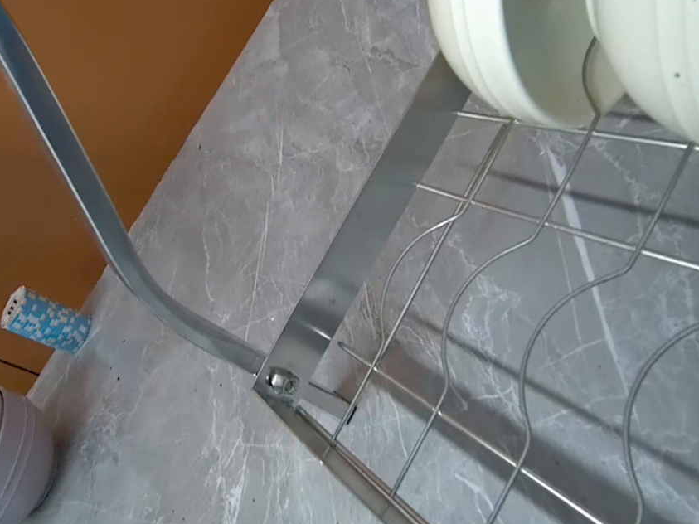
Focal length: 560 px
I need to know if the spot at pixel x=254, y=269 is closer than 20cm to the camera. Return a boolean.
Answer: false
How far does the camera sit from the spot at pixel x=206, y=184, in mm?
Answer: 514mm
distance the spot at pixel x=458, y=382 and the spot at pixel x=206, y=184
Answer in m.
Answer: 0.330m
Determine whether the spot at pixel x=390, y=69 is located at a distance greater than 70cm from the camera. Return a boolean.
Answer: false
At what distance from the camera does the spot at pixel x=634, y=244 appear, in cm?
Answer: 25.0cm
